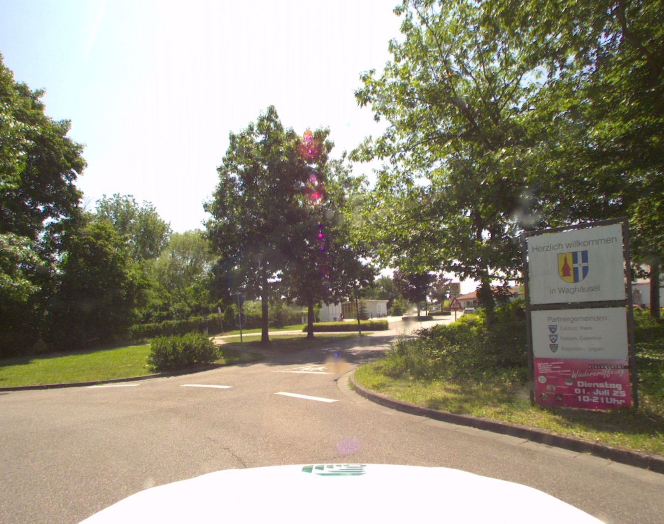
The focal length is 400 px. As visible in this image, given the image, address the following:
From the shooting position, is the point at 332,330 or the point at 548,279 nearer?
the point at 548,279

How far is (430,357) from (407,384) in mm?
2368

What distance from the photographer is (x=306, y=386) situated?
8778 mm

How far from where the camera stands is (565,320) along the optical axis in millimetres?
5732

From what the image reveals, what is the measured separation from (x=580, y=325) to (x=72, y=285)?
83.6ft

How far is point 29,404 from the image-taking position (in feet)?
25.8

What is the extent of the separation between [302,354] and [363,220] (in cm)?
811

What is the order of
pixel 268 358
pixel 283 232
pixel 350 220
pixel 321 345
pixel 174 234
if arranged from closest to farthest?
pixel 350 220 → pixel 268 358 → pixel 283 232 → pixel 321 345 → pixel 174 234

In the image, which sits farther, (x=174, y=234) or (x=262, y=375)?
(x=174, y=234)

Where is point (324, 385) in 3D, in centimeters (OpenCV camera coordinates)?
(-19, 285, 904)

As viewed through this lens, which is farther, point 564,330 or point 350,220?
point 350,220

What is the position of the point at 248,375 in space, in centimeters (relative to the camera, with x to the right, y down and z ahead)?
(-235, 315, 1087)

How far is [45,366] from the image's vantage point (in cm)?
1534

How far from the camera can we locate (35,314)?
2107 centimetres

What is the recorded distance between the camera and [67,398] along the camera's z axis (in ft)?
27.9

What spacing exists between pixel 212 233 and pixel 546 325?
20.5 meters

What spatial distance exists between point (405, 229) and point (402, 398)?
7.94 metres

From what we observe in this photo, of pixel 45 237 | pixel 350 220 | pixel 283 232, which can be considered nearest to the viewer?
pixel 350 220

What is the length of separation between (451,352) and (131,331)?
80.4 ft

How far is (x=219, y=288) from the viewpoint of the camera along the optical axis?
78.6ft

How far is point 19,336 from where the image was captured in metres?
20.2

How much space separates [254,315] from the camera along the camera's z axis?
4230 cm

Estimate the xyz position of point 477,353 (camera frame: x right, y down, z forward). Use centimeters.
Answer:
(369, 232, 1002)
